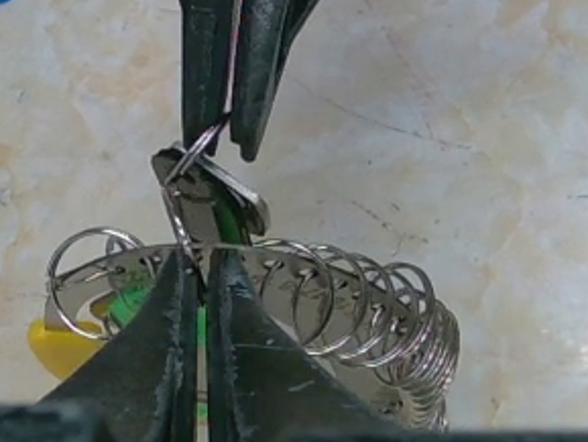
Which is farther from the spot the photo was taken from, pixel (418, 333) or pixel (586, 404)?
Pixel (586, 404).

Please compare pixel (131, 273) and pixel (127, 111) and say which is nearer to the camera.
Pixel (131, 273).

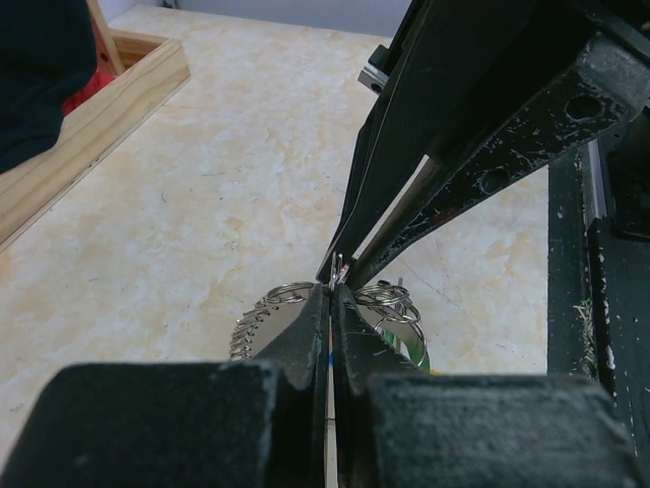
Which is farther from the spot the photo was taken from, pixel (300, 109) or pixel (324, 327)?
Pixel (300, 109).

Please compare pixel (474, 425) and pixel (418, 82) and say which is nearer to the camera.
Pixel (474, 425).

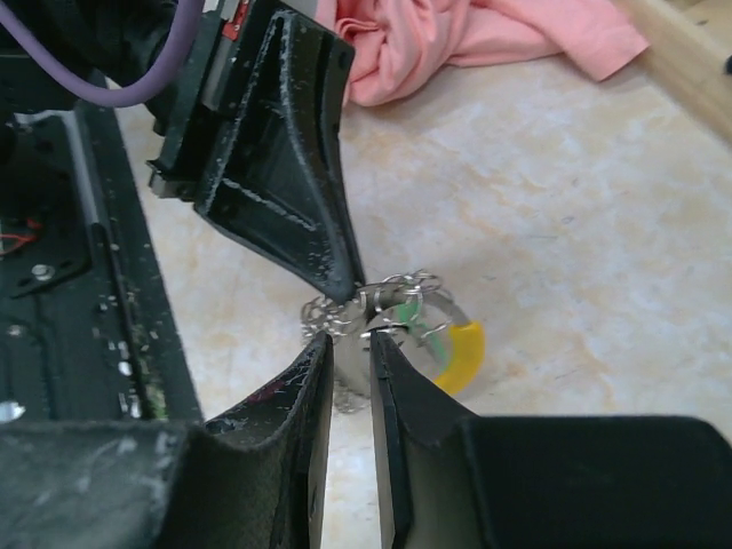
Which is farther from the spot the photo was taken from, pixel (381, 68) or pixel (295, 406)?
Pixel (381, 68).

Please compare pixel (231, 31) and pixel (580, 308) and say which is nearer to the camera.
Pixel (231, 31).

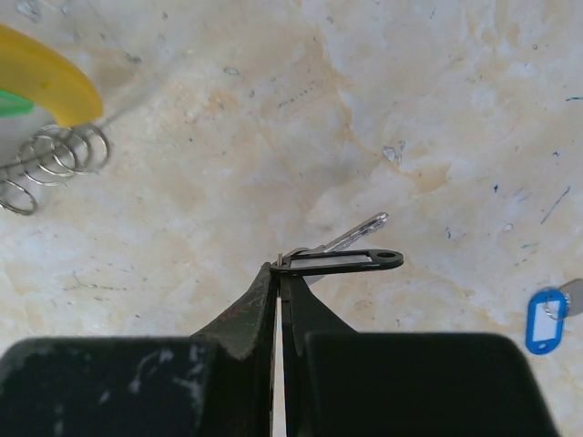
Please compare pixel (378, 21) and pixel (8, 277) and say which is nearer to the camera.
Pixel (378, 21).

